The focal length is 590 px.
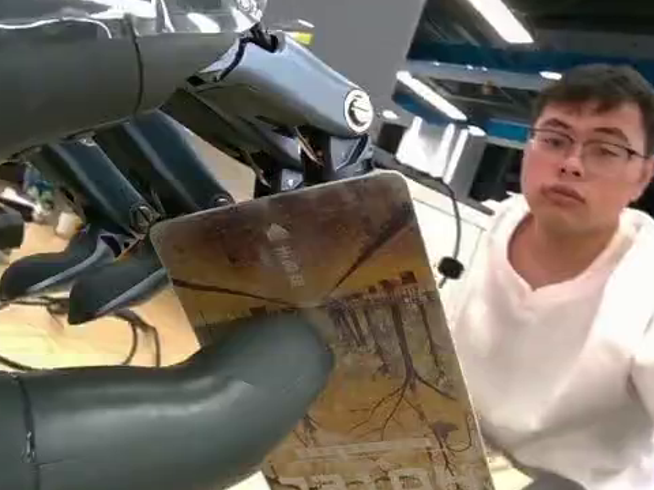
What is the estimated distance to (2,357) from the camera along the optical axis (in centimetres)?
46.4

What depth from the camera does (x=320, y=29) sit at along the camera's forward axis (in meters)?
0.651

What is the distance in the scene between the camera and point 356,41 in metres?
0.604

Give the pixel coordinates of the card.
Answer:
[330,338]

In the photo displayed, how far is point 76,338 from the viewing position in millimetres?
568
